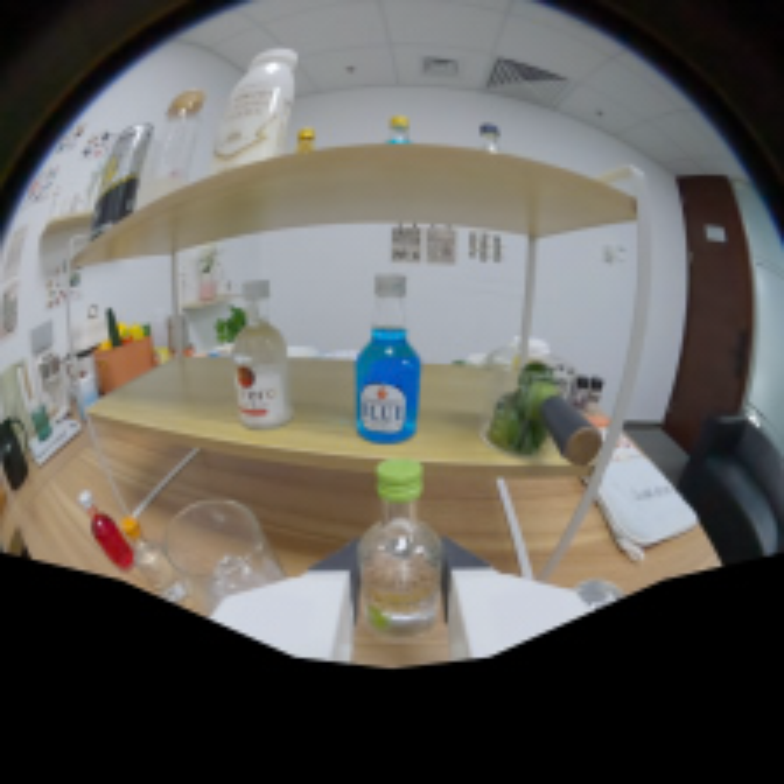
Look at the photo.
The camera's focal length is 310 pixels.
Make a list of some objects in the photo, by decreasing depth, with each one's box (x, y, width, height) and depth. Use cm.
- clear glass liquor bottle: [231, 280, 63, 150], 17.5 cm
- blue liquid bottle: [357, 273, 63, 171], 16.9 cm
- clear glass bowl: [164, 500, 120, 112], 16.8 cm
- glass jar: [480, 336, 80, 119], 16.7 cm

